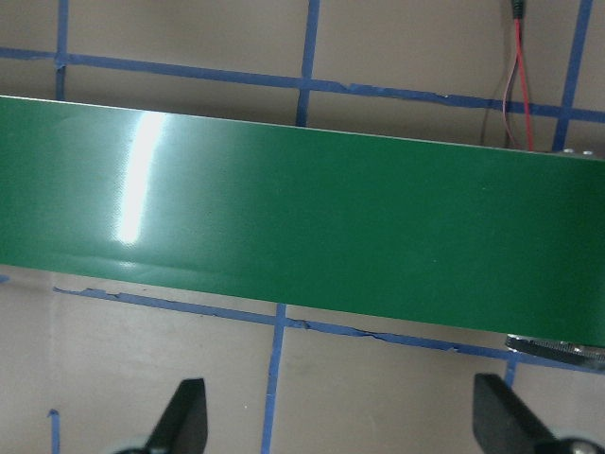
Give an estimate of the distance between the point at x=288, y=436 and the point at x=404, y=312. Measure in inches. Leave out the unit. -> 8.6
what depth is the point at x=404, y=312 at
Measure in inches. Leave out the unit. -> 14.5
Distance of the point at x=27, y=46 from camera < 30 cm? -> no
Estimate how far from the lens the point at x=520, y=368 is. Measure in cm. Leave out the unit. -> 44.3
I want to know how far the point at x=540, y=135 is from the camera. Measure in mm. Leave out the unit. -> 402
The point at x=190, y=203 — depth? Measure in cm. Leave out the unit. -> 37.4
